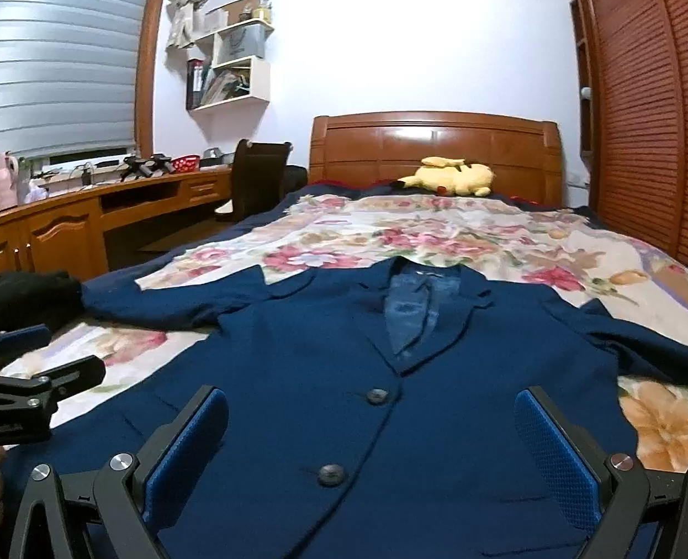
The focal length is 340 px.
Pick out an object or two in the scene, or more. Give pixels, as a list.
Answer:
- bed (484, 241)
- yellow plush toy (451, 178)
- navy blue suit jacket (374, 401)
- wooden desk (70, 225)

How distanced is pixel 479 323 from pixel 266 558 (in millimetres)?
245

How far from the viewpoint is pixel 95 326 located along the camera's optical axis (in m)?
0.296

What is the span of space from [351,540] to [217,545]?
5.9cm

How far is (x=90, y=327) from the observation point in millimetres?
292

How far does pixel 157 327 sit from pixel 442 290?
0.293 metres

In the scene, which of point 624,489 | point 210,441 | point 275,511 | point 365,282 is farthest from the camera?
point 365,282

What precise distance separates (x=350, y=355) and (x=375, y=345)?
24mm

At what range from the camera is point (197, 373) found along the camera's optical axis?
227 mm

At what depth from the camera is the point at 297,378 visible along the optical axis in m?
0.228

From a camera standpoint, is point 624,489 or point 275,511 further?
point 275,511

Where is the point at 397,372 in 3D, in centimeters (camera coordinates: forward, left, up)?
(23.0, -3.7, -6.4)

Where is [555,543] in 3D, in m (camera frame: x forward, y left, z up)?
(0.093, -0.089, -0.114)

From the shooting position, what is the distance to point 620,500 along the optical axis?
4.0 centimetres

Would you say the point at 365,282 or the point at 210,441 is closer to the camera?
the point at 210,441

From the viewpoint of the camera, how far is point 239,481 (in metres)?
0.143

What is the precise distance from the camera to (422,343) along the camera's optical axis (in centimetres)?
26.4

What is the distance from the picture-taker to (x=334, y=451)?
16.5 centimetres
